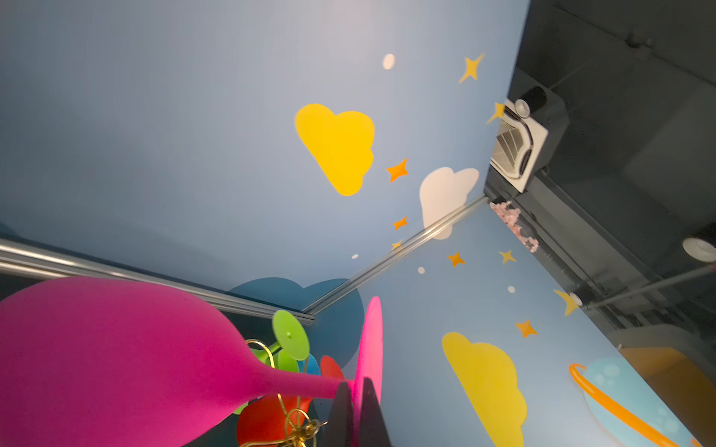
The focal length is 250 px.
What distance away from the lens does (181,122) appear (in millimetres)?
338

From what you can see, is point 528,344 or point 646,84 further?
point 646,84

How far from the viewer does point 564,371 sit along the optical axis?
2.449 feet

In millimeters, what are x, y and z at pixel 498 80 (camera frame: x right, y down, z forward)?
(309, -334, 534)

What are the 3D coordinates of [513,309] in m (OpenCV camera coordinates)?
(0.534, 0.188, 0.835)

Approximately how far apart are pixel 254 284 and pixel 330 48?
0.588 meters

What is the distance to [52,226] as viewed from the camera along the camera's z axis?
14.48 inches

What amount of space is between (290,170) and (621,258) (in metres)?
3.220

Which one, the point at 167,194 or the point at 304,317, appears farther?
the point at 304,317

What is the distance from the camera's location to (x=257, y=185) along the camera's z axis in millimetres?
473

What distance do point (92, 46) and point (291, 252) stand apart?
19.55 inches

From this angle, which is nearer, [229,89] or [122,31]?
[122,31]

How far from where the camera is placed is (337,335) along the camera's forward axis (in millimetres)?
1023

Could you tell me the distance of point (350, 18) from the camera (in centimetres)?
33.2

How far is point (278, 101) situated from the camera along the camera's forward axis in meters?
0.372

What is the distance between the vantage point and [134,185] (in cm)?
37.4

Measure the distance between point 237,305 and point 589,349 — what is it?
3.389 feet
